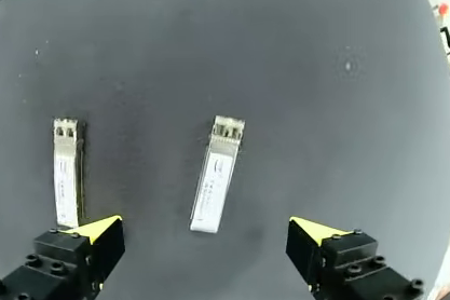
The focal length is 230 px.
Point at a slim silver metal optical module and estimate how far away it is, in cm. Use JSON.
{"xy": [227, 132], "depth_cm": 10.6}
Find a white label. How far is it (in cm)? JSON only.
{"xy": [212, 192], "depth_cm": 10.7}
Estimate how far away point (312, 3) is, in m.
0.116
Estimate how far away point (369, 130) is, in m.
0.120
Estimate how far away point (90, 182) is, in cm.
10.8
